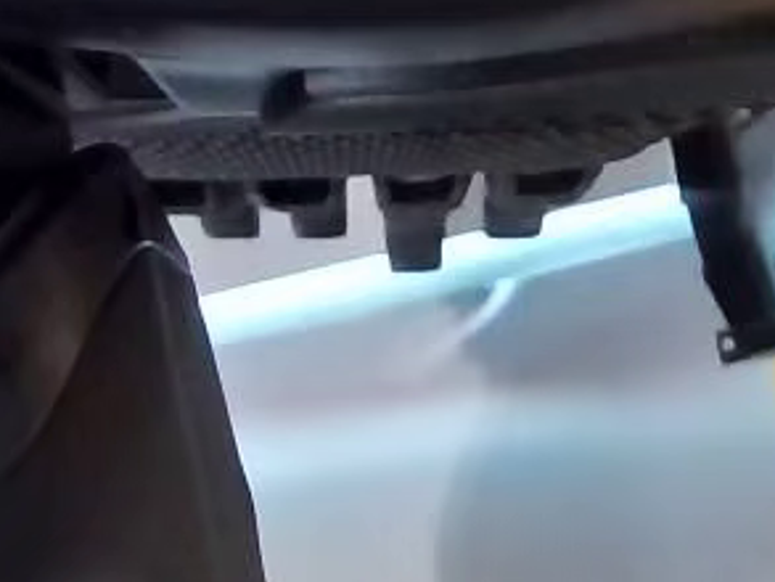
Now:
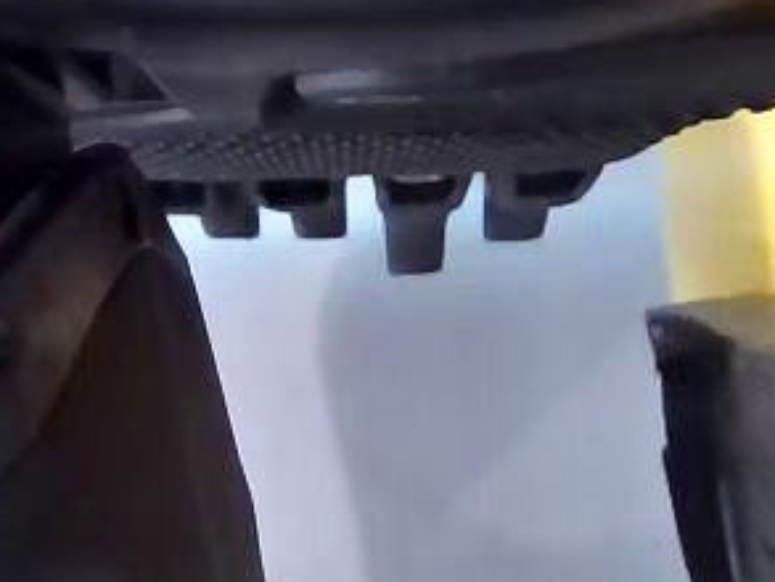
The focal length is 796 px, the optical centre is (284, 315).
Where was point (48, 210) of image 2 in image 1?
on the gripper
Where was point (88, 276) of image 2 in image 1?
on the gripper
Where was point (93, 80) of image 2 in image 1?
on the gripper
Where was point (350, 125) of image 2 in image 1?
on the gripper
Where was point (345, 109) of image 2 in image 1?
on the gripper
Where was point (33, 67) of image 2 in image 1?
on the gripper
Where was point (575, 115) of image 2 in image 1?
on the gripper
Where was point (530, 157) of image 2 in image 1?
on the gripper
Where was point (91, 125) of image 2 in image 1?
on the gripper
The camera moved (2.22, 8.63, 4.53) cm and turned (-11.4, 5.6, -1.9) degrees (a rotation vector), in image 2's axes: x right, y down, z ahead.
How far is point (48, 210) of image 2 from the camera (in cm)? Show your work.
In image 1: it moves with the camera, so can't triangulate
Estimated depth ≈ 6.5 cm
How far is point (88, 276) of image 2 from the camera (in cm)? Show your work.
In image 1: it moves with the camera, so can't triangulate
Estimated depth ≈ 6.6 cm
